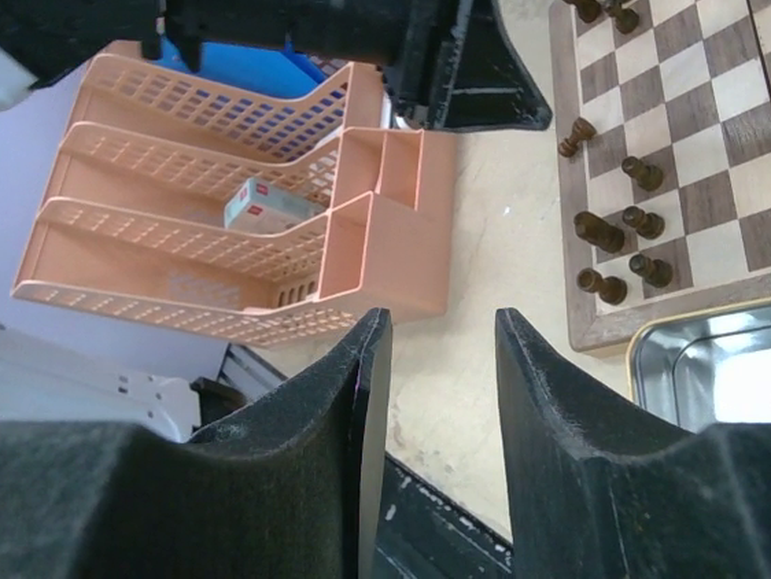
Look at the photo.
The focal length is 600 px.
<question>Tell the distance of the fingers tips to the dark brown pawn located at (609, 287). Tell me briefly.</question>
<answer>approx 220 millimetres</answer>
<question>Looking at this frame, how far are the fingertips from the board located at (666, 85)? Answer in a sentence.</question>
<answer>I estimate 291 millimetres.</answer>
